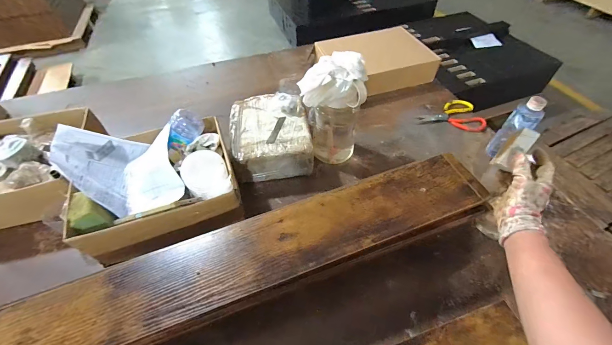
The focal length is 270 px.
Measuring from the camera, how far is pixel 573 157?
51.30 inches

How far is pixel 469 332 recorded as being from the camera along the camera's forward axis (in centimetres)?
46.3

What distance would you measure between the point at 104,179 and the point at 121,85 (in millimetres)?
543

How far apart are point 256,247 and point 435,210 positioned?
317mm

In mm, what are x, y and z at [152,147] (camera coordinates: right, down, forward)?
(-354, -57, 622)

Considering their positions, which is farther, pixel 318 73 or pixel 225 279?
pixel 318 73

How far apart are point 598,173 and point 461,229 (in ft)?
3.987

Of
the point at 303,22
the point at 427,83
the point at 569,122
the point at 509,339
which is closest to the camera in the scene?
the point at 509,339

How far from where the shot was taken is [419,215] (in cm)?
47.0

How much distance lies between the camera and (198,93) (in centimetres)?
91.6

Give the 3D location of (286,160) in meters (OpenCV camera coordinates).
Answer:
(-0.049, -0.029, 0.656)

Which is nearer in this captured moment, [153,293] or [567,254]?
[153,293]

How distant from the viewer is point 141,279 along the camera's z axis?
1.414 feet

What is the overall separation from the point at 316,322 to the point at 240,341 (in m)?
0.137

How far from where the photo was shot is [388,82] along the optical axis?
0.870m

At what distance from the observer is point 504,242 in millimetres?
406

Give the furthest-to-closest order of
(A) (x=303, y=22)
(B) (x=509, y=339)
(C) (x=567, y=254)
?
(A) (x=303, y=22), (C) (x=567, y=254), (B) (x=509, y=339)

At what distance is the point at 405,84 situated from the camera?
0.900 metres

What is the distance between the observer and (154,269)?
1.444 feet

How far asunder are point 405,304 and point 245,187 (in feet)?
1.431

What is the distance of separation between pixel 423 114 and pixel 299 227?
59.4cm

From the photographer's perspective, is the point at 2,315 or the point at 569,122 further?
the point at 569,122

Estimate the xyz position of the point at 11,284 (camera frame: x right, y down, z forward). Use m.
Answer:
(-0.661, 0.251, 0.603)
